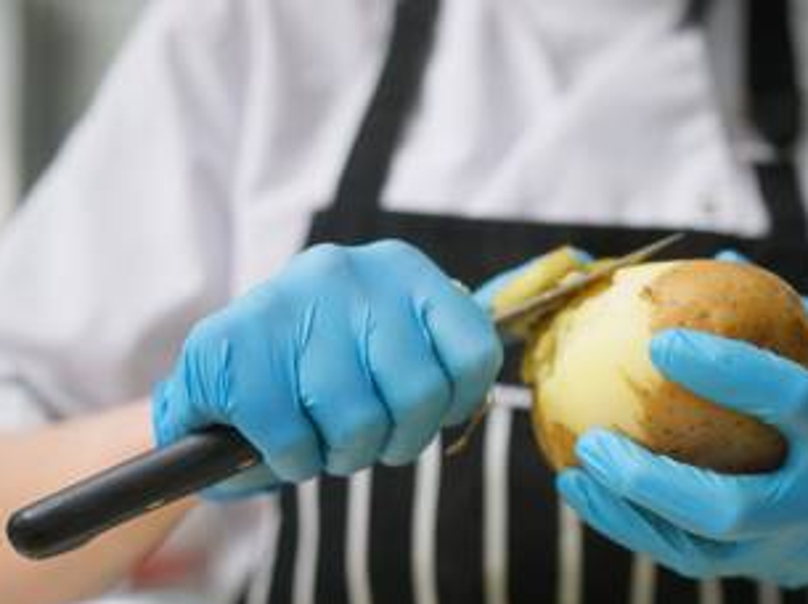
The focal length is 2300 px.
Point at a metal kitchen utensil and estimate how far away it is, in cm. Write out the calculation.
Position in the image: (218, 451)
Endpoints: (11, 541), (679, 239)
Size in pixels = √((679 - 11)² + (541 - 239)²) = 733 px
Real size ≈ 21.0 cm
Depth = focal length × real size / size in pixels = 2300 × 21.0 / 733 = 65.9 cm
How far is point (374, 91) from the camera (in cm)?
90.2
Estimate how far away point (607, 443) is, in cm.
74.2
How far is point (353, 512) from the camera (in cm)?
88.7
